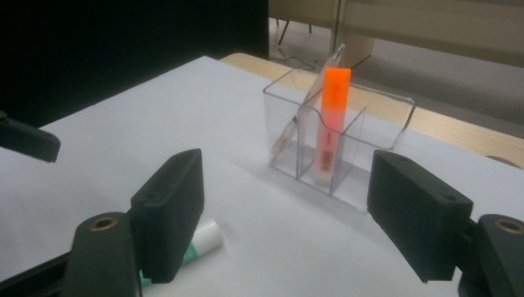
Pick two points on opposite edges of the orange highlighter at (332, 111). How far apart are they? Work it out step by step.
True size ≈ 11.6 cm
Endpoints: (324, 185), (338, 68)
Apparent size = √((338 − 324)² + (185 − 68)²) = 118 px
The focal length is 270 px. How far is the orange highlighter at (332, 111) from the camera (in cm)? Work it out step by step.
Distance from the camera = focal length × true size / apparent size = 270 × 11.6 / 118 = 26.5 cm
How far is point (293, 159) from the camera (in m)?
0.290
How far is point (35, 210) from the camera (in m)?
0.293
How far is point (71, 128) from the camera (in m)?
0.408
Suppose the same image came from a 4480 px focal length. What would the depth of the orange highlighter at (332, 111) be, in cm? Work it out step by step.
Distance from the camera = focal length × true size / apparent size = 4480 × 11.6 / 118 = 440.4 cm
